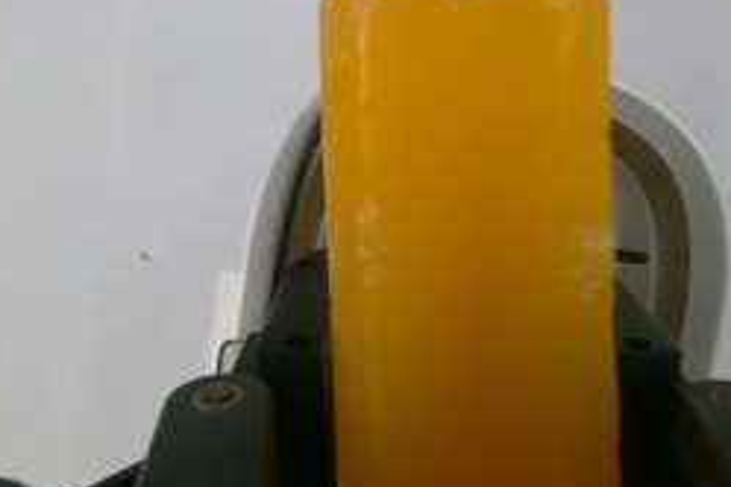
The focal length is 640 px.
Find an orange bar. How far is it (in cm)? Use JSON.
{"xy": [465, 112], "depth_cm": 7.0}
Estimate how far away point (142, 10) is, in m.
0.163
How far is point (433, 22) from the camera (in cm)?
7.0
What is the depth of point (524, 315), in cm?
7.2
